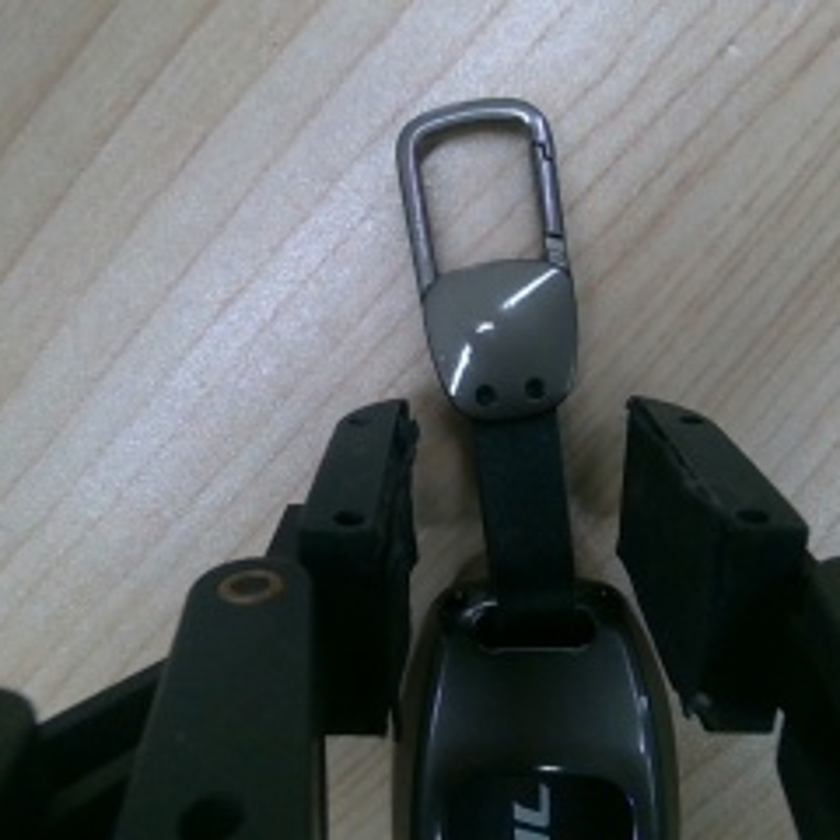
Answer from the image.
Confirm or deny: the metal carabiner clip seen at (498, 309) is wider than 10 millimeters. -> Yes
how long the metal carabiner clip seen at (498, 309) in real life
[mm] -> 43 millimeters
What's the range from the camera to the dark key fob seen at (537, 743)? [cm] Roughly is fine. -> 10 centimeters
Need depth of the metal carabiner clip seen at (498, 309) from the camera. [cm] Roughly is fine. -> 10 centimeters
